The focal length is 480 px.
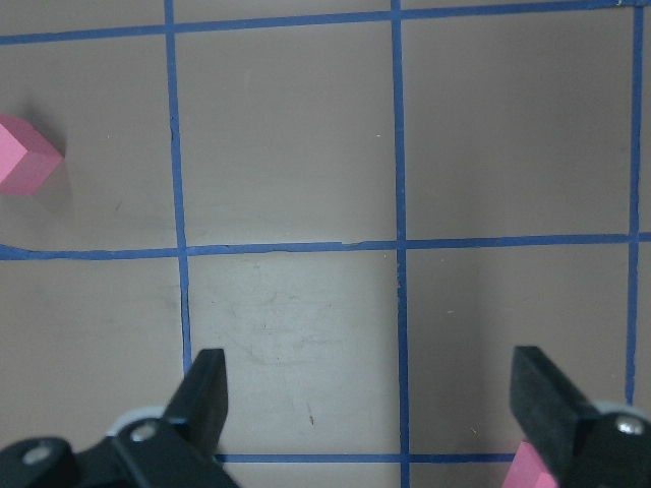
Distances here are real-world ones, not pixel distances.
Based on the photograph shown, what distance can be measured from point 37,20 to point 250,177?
0.285 m

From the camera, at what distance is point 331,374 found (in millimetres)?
522

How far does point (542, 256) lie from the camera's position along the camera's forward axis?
0.497m

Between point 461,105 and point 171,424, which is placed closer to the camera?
point 171,424

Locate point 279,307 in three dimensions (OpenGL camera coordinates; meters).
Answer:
(-0.059, -0.071, -0.519)

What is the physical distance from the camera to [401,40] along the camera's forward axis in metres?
0.487

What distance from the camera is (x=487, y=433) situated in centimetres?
51.7

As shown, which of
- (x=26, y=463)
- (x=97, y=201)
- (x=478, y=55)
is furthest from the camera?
(x=97, y=201)

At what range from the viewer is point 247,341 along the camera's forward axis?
1.720 ft

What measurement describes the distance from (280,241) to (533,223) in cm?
26.7

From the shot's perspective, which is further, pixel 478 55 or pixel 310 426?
pixel 310 426

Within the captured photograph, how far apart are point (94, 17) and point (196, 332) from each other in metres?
0.355

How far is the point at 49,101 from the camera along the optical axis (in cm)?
51.4

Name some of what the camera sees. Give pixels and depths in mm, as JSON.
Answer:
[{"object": "blue tape grid", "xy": [397, 245], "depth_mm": 505}]

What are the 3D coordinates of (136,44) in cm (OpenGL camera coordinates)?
(-20.9, 21.0, -50.3)

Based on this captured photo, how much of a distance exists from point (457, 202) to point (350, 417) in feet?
0.856

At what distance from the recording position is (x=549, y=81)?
1.583ft

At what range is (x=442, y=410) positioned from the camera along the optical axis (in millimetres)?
518
